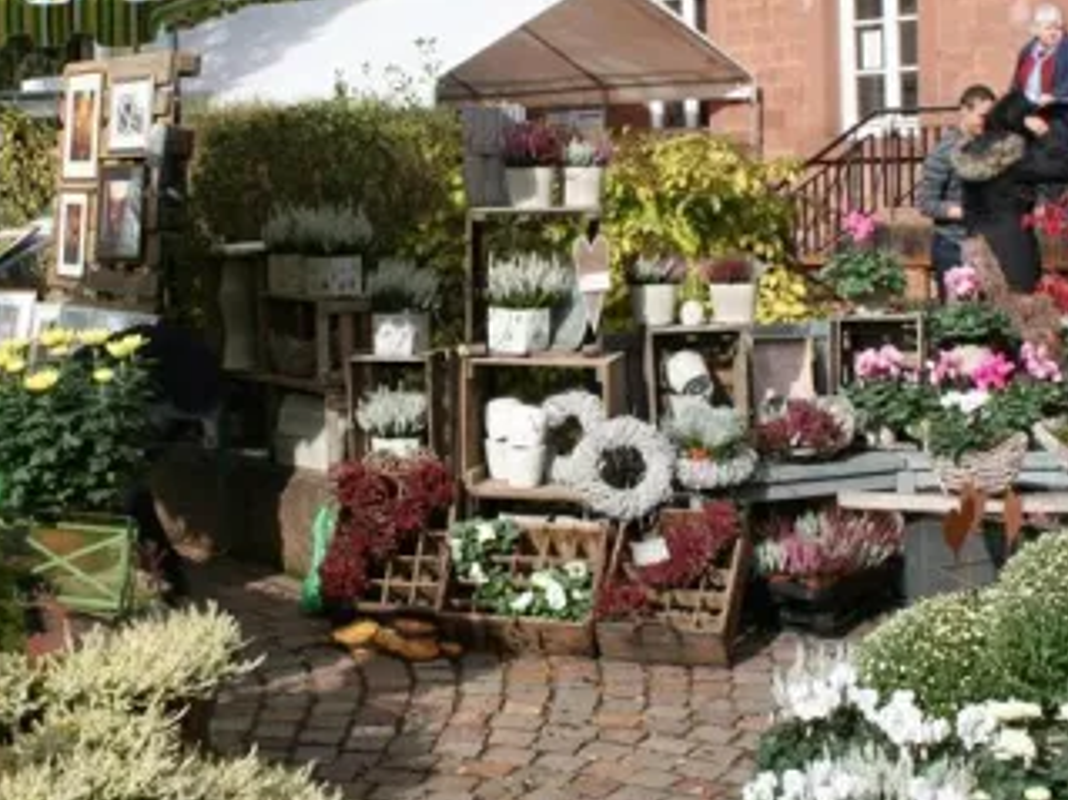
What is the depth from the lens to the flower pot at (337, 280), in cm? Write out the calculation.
Edge pixels: (304, 277), (364, 277)
Real size across the view ≈ 24.3 cm
Size in the image = 364 - 304 = 60 px
Focal length ≈ 2230 px
Distance from the camera = focal length · real size / size in the image = 2230 · 24.3 / 60 = 903.1 cm
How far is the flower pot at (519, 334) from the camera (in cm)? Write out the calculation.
Edge pixels: (486, 331), (551, 331)
Real size across the view ≈ 24.8 cm
Size in the image = 551 - 486 = 65 px
Distance from the camera = focal length · real size / size in the image = 2230 · 24.8 / 65 = 850.8 cm
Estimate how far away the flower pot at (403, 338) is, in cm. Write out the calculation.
Edge pixels: (370, 335), (429, 335)
Real size across the view ≈ 23.5 cm
Size in the image = 429 - 370 = 59 px
Distance from the camera = focal length · real size / size in the image = 2230 · 23.5 / 59 = 888.2 cm
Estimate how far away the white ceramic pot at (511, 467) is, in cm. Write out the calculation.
Edge pixels: (485, 464), (547, 464)
Real size across the view ≈ 23.0 cm
Size in the image = 547 - 485 = 62 px
Distance from the camera = focal length · real size / size in the image = 2230 · 23.0 / 62 = 827.3 cm
